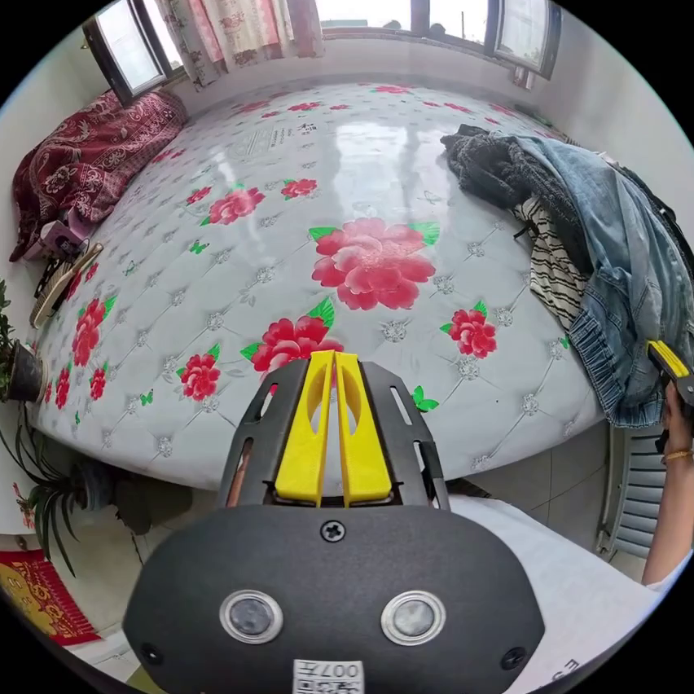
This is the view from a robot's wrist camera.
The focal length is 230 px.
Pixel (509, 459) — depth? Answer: 259 mm
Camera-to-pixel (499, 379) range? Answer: 291 mm
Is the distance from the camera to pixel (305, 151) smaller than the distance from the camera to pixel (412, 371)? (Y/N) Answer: N
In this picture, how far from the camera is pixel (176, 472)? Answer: 262 mm
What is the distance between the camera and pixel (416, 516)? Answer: 48 mm
